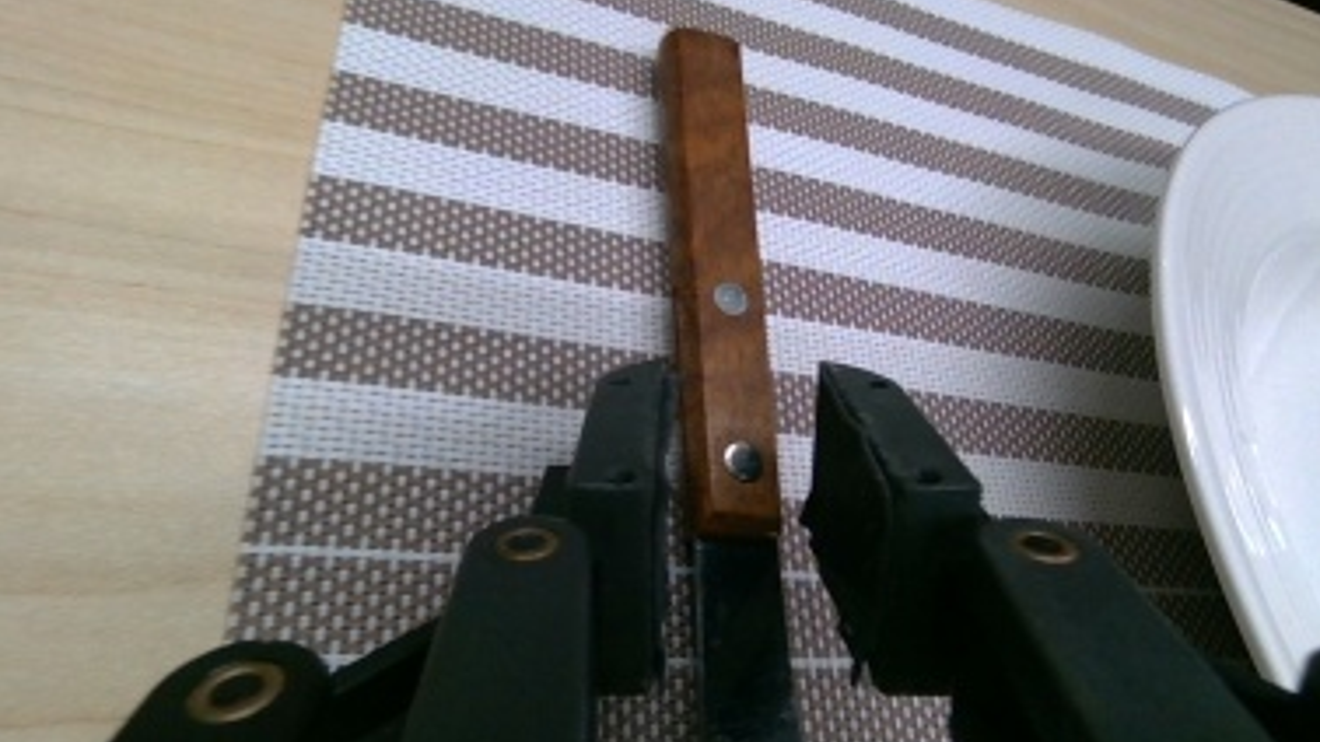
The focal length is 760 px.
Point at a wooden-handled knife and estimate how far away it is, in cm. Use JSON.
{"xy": [726, 411], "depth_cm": 9.9}
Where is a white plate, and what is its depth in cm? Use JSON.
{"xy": [1290, 218], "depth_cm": 15.6}
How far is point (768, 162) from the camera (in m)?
0.15
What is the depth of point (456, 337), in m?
0.11
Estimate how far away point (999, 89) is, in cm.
19.3
